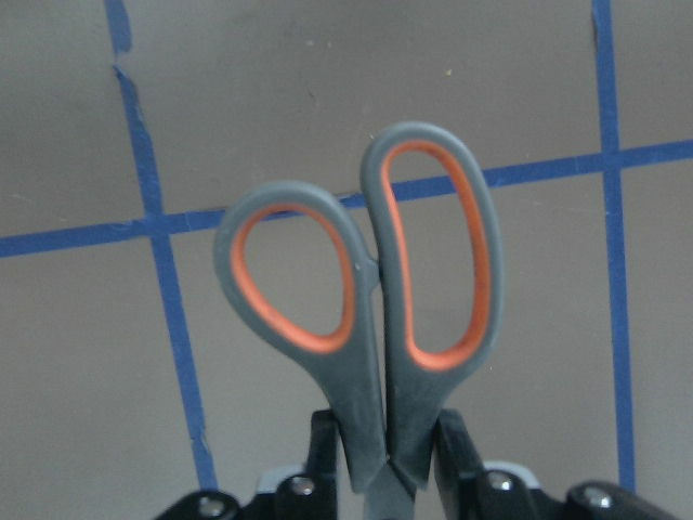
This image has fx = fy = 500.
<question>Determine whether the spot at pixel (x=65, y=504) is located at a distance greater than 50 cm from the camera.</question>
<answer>nope</answer>
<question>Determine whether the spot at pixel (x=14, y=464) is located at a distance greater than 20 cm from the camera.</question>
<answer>yep</answer>
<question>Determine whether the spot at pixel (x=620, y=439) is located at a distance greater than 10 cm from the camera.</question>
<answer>yep</answer>
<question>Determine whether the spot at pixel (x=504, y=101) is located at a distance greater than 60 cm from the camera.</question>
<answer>nope</answer>
